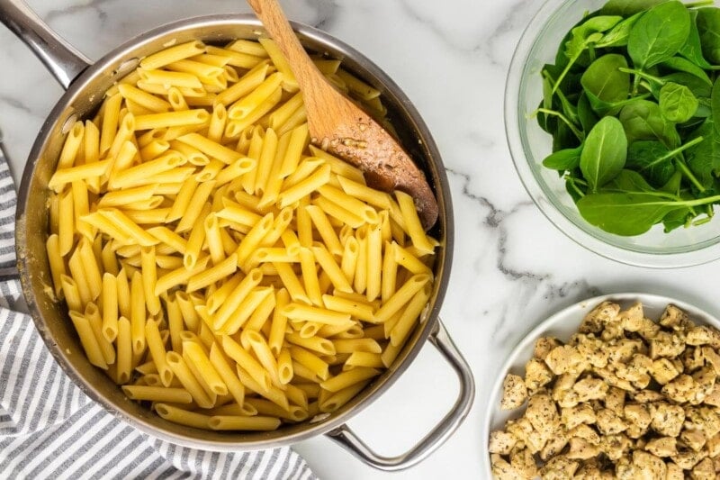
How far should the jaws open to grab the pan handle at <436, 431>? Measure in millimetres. 96 mm.
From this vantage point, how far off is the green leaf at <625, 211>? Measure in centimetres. 77.9 cm.
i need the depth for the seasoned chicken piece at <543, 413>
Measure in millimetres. 902 mm.
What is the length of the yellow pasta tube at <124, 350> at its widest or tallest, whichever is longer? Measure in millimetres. 46 mm.
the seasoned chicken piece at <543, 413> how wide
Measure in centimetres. 2.3 cm.
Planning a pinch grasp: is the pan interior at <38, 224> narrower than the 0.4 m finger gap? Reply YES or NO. YES.
